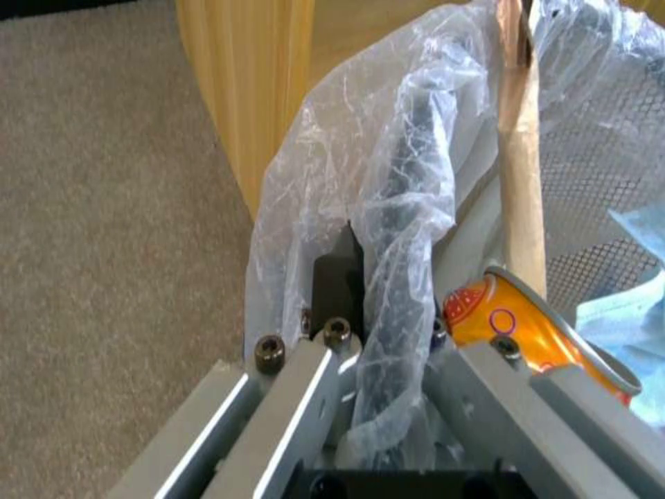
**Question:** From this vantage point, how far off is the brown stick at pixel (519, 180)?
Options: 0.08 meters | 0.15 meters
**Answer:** 0.15 meters

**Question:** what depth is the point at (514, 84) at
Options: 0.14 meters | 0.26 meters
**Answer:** 0.14 meters

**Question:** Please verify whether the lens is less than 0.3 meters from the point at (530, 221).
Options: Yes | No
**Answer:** Yes

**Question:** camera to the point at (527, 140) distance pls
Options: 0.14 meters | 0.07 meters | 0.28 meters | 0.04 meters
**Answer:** 0.14 meters

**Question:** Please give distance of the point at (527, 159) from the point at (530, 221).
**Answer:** 0.02 meters.

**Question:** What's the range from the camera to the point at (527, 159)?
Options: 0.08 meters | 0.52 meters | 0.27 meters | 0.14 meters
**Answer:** 0.14 meters

